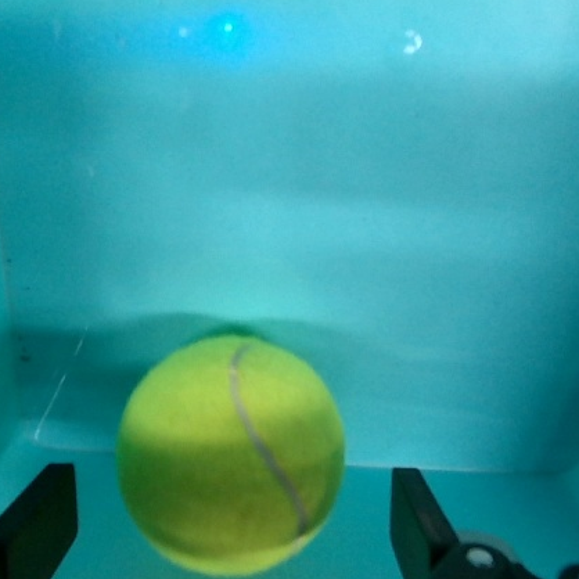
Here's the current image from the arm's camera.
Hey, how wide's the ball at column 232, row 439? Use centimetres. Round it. Probably around 7cm.
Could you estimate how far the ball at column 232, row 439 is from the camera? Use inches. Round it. I'd say 6in.
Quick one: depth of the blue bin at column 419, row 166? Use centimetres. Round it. Estimated at 16cm.
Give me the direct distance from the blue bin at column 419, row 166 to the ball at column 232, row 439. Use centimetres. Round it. ~10cm
